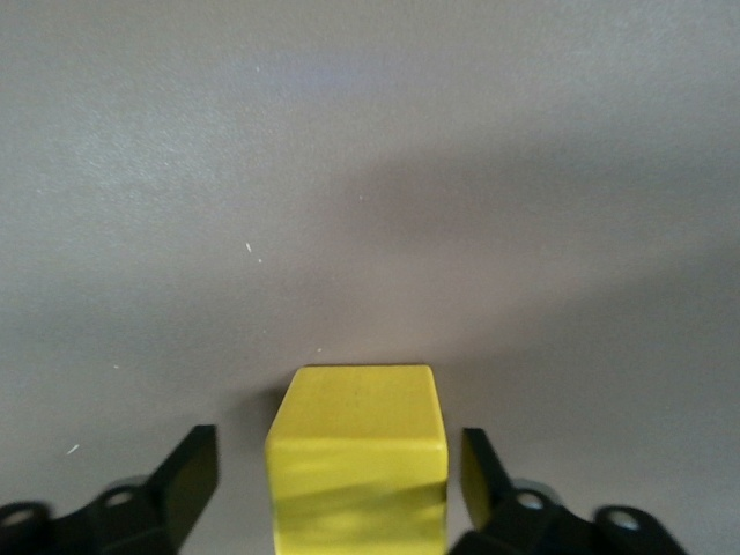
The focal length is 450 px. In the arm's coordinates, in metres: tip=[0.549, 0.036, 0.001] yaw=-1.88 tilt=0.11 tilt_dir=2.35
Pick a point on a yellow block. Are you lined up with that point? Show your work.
Yellow block: pixel (355, 450)
Where the gripper would land: (343, 442)
Gap right in the picture ≈ 0.007 m
Gap up in the picture ≈ 0.020 m
Picture right, in the arm's axes = (cos(yaw), sin(yaw)) = (cos(-1.88), sin(-1.88)) = (-0.304, -0.953)
Picture up, in the arm's axes = (-sin(yaw), cos(yaw)) = (0.953, -0.304)
Move = gap right · picture right + gap up · picture up = 0.007 · (-0.304, -0.953) + 0.020 · (0.953, -0.304) = (0.017, -0.013) m
Goal = tip + move = (0.549, 0.036) + (0.017, -0.013) = (0.566, 0.023) m
Distance to move = √(0.017² + (-0.013)²) = 0.021 m
Lined up (within 0.02 m)? 0.021 ≥ 0.02, so no
